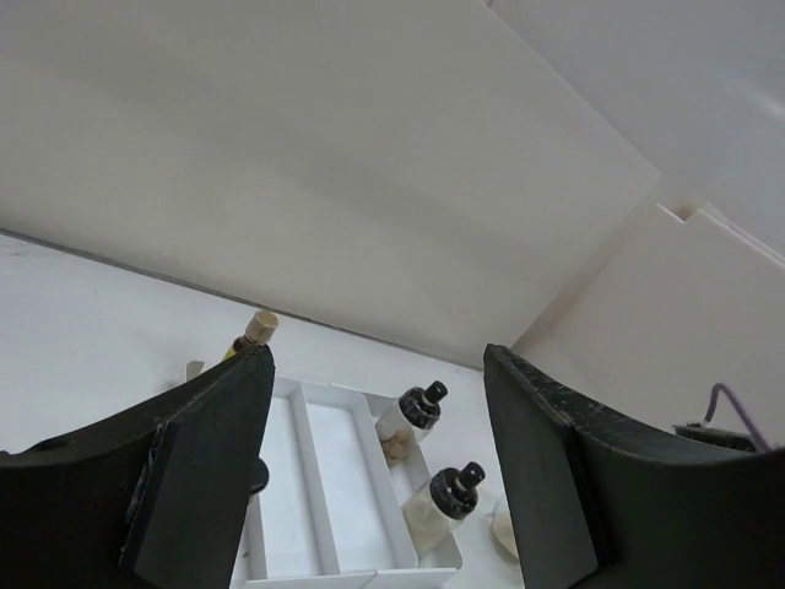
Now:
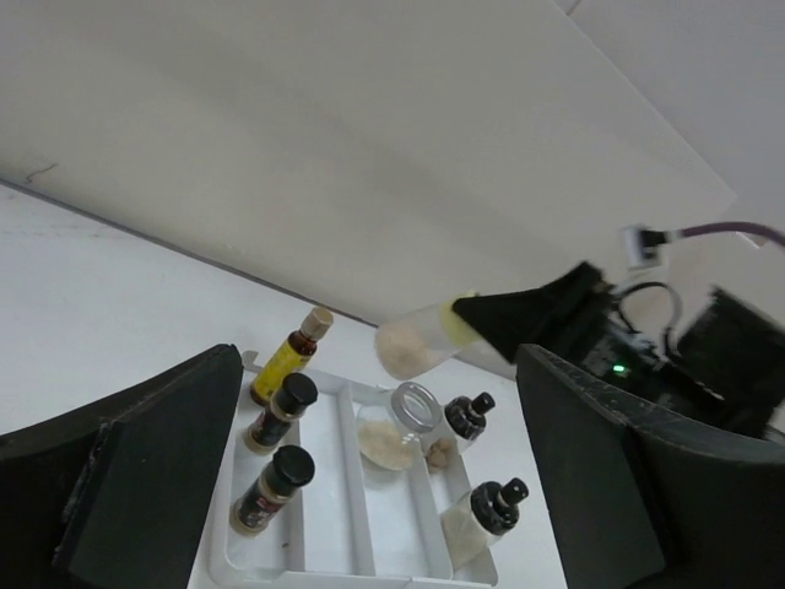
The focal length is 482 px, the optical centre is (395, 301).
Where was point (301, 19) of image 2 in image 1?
[220, 15]
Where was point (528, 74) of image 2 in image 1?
[454, 65]
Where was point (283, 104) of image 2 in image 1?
[209, 104]
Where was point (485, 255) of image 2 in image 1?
[427, 246]
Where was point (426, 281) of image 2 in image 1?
[371, 276]
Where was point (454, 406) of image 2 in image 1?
[408, 398]
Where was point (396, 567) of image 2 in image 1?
[361, 562]
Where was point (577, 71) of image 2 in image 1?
[501, 61]
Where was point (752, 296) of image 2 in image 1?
[678, 268]
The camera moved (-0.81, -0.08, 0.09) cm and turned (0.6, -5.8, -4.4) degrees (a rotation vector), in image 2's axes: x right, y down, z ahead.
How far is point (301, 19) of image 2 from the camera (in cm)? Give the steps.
In image 1: (220, 15)
Lens distortion: small
With the camera's turn undone = (220, 15) rotated by (-0.6, 5.8, 4.4) degrees = (295, 19)
Shift in x = 295 - 301 = -6 px, too small to triangulate
Depth: about 56.6 cm
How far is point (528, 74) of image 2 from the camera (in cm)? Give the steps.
In image 1: (454, 65)
Lens distortion: small
With the camera's turn undone = (454, 65) rotated by (-0.6, 5.8, 4.4) degrees = (522, 74)
Shift in x = 522 - 528 = -6 px, too small to triangulate
Depth: about 66.4 cm
